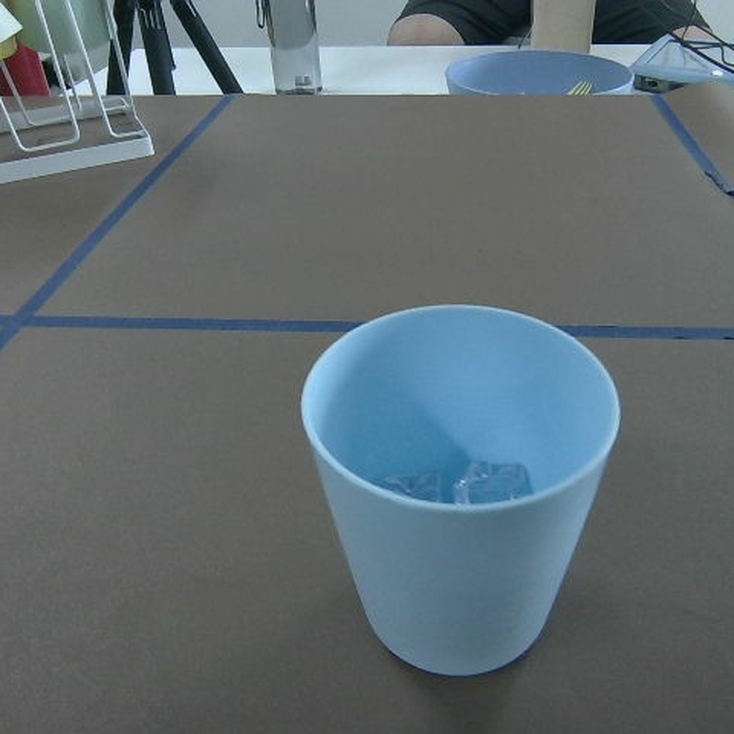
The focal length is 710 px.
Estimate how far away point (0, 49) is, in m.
0.53
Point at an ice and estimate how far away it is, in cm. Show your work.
Position in the image: (487, 482)
Edges: (454, 483), (529, 483)
Apparent span = 529 - 454 = 75 px
Actual span ≈ 2.3 cm
Distance = focal length * actual span / apparent span = 710 * 2.3 / 75 = 21.8 cm
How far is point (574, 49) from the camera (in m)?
1.19
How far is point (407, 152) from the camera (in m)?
0.55
